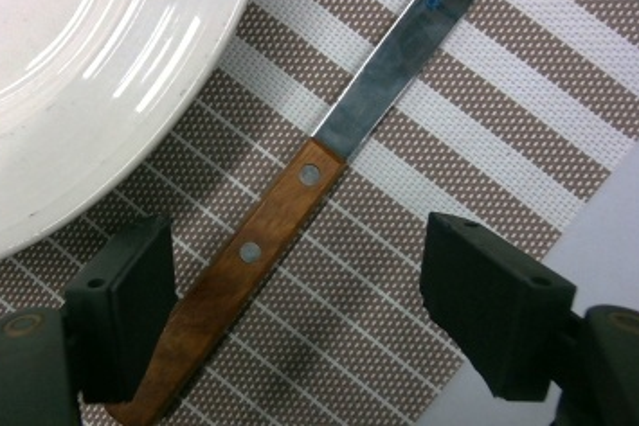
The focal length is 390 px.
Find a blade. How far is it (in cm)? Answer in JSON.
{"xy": [413, 40], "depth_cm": 11.9}
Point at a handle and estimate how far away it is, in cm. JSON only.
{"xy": [206, 313], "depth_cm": 10.9}
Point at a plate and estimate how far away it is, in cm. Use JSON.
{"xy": [42, 88], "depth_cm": 11.6}
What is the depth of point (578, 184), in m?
0.119
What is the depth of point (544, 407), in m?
0.114
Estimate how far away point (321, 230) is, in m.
0.124
